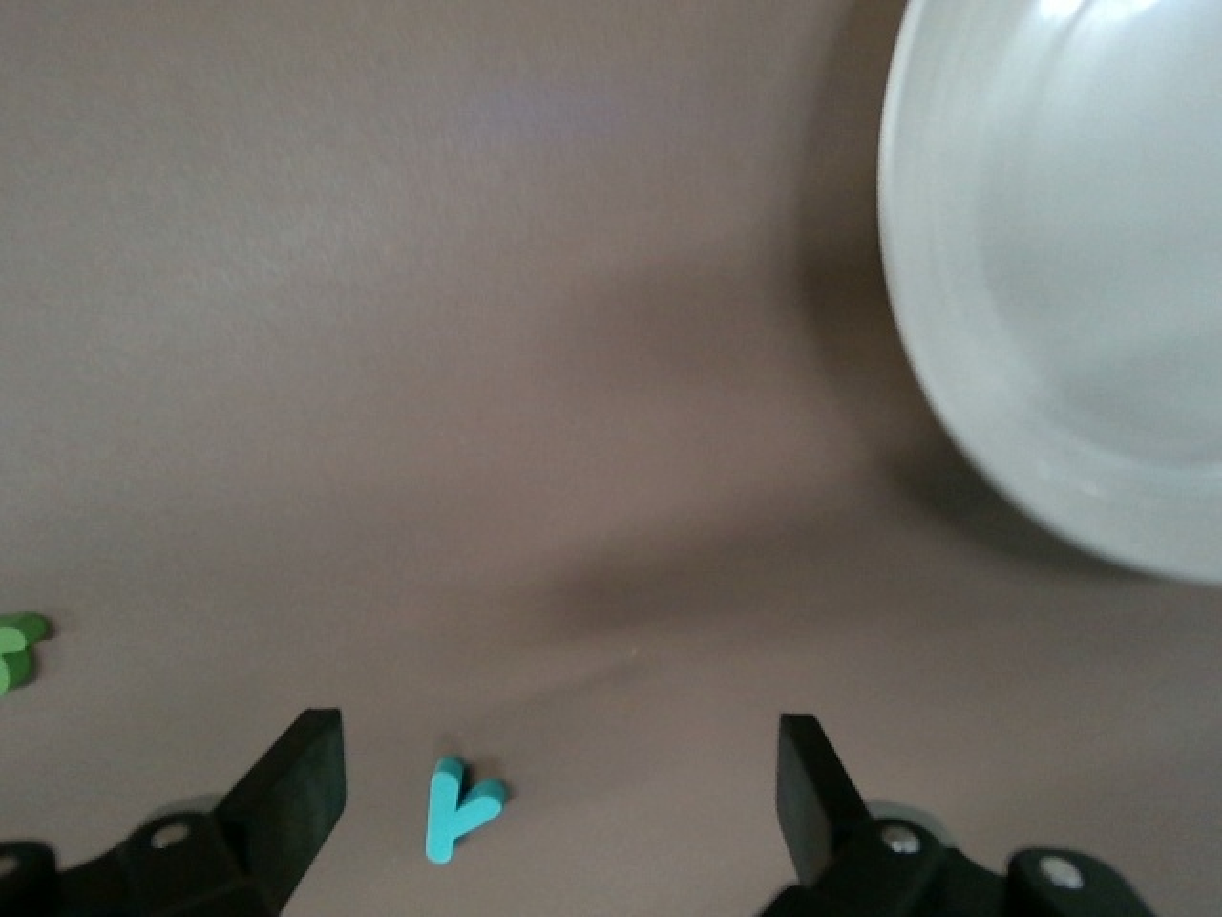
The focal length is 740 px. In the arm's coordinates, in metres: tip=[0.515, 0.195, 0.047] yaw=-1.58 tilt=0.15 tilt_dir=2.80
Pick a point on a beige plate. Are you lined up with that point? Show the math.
Beige plate: pixel (1070, 289)
Going straight down, the gripper lands at: (585, 621)
Offset right in the picture ≈ 0.120 m
Offset up in the picture ≈ 0.093 m
Picture right, in the arm's axes = (cos(yaw), sin(yaw)) = (cos(-1.58), sin(-1.58)) = (-0.009, -1.000)
Picture up, in the arm's axes = (-sin(yaw), cos(yaw)) = (1.000, -0.009)
Move = offset right × picture right + offset up × picture up = 0.120 × (-0.009, -1.000) + 0.093 × (1.000, -0.009) = (0.092, -0.121) m
Target = tip + move = (0.515, 0.195) + (0.092, -0.121) = (0.607, 0.074) m
Distance to move = √(0.092² + (-0.121)²) = 0.152 m
Lined up (within 0.02 m)? 0.152 ≥ 0.02, so no
